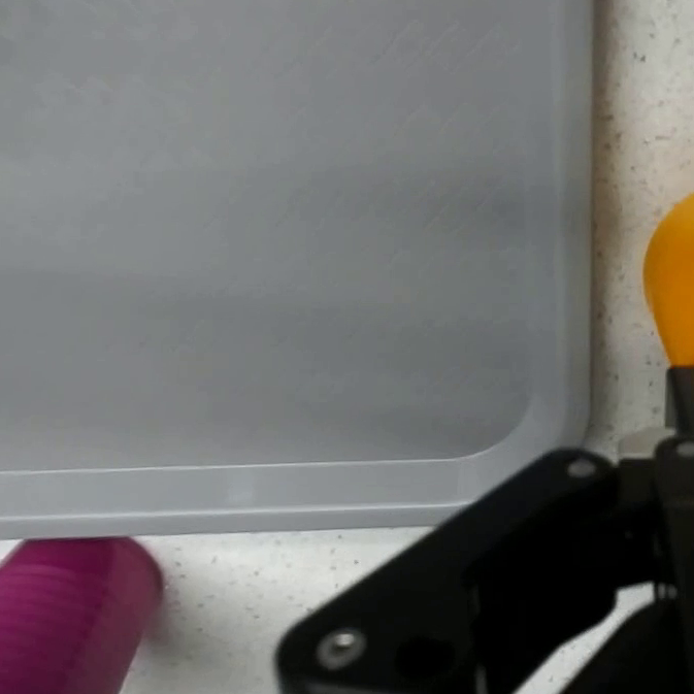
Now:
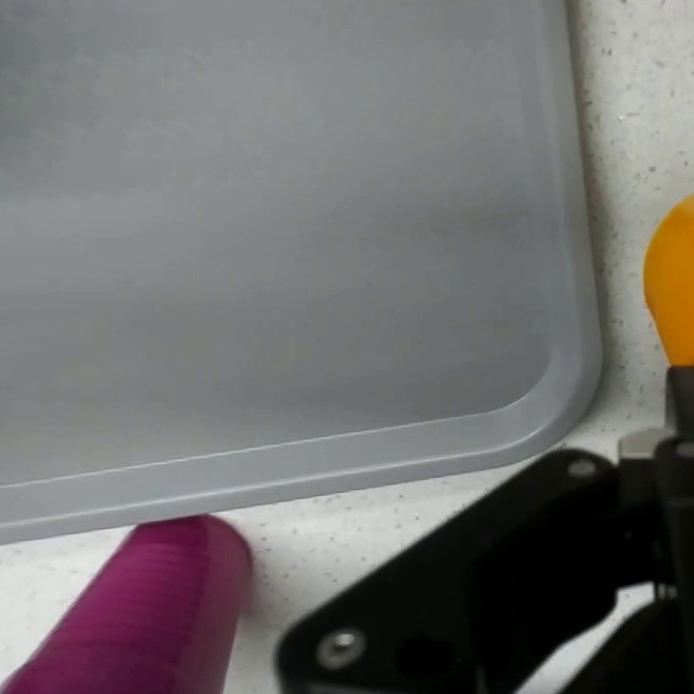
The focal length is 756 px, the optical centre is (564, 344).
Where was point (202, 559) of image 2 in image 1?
[99, 586]
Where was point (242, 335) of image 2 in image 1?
[165, 339]
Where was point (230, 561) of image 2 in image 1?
[135, 586]
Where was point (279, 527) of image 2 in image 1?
[197, 554]
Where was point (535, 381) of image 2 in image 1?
[508, 431]
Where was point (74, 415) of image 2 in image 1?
out of view
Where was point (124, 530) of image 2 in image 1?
[17, 537]
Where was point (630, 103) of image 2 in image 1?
[660, 124]
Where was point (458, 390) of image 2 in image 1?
[416, 430]
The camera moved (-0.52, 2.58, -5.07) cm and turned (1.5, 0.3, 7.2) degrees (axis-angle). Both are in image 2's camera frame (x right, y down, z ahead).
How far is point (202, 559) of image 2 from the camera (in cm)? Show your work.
In image 1: (99, 586)
Lens distortion: small
With the camera's turn undone = (99, 586) rotated by (-1.5, -0.3, -7.2) degrees = (125, 666)
Shift in y = 666 - 559 = 107 px
Pixels from centre = 666 - 344 = 322 px
Depth = (focal length * move down - pixels from centre * move ahead) / shift = (756 * 2.58 - 322 * (-5.07)) / 107 = (1950.48 - (-1632.54)) / 107 = 3583.02 / 107 = 33.5 cm
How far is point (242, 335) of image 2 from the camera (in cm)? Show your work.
In image 1: (165, 339)
Lens distortion: small
With the camera's turn undone = (165, 339) rotated by (-1.5, -0.3, -7.2) degrees = (163, 409)
Shift in x = 163 - 242 = -79 px
Pixels from centre = 163 - 564 = -401 px
Depth = (focal length * move right - pixels from centre * move ahead) / shift = (756 * (-0.52) - (-401) * (-5.07)) / (-79) = (-393.12 - 2033.07) / (-79) = -2426.19 / (-79) = 30.7 cm
